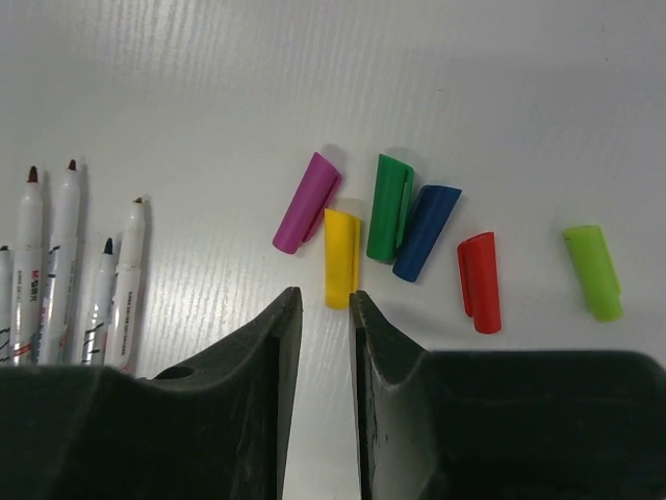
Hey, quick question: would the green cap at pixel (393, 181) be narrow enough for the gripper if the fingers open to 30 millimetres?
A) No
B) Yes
B
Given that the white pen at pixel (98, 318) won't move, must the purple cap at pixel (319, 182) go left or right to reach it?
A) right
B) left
B
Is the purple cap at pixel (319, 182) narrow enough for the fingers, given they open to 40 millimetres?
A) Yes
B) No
A
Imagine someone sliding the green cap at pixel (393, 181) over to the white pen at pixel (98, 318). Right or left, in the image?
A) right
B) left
B
